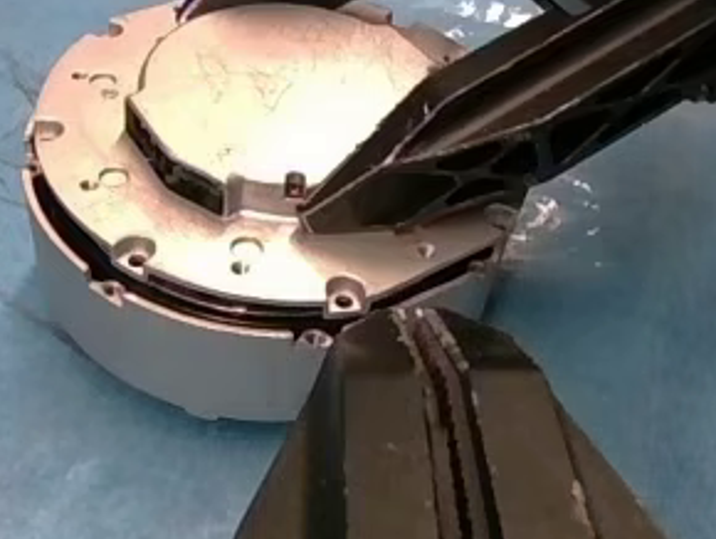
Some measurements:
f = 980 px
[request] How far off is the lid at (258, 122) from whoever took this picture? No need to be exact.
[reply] Estimated at 17cm.
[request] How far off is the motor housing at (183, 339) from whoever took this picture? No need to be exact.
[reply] Estimated at 16cm.
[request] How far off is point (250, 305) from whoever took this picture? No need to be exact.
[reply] Estimated at 16cm.
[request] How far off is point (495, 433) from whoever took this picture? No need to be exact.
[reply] Estimated at 7cm.
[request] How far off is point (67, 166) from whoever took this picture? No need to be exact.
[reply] Estimated at 17cm.
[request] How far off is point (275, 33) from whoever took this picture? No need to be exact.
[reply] Estimated at 19cm.
